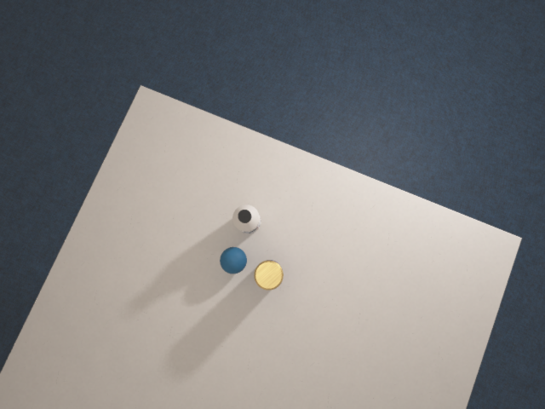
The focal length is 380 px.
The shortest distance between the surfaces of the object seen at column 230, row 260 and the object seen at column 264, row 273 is 2.8 centimeters.
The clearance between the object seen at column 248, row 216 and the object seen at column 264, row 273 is 7.6 centimeters.
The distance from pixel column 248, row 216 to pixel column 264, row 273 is 13.2 centimeters.
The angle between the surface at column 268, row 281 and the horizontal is 0°.
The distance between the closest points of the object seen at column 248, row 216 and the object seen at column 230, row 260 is 4.0 centimeters.
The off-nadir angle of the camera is 8°.
